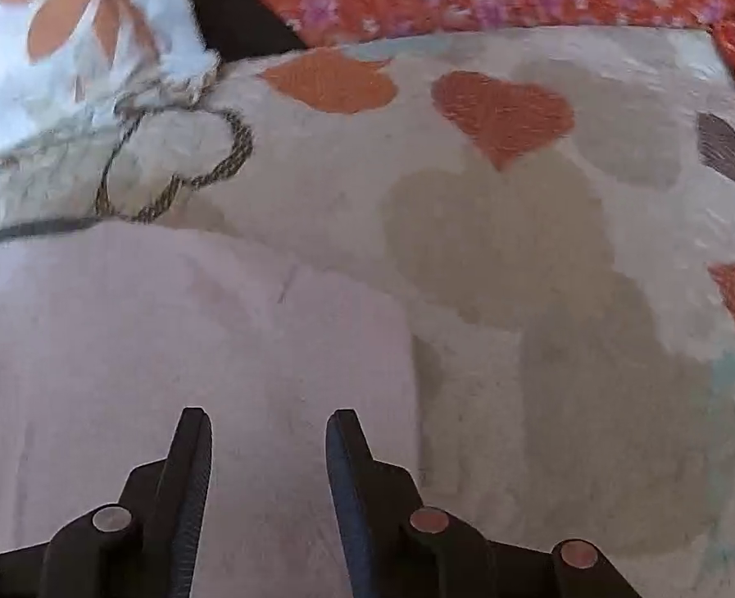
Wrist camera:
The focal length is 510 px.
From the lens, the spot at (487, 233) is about 23.4 cm away.
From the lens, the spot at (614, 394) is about 18.9 cm away.
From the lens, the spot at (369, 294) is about 19.6 cm away.
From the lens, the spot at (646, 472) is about 17.0 cm away.
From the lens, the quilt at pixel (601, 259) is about 22.3 cm away.
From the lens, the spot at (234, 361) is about 17.0 cm away.
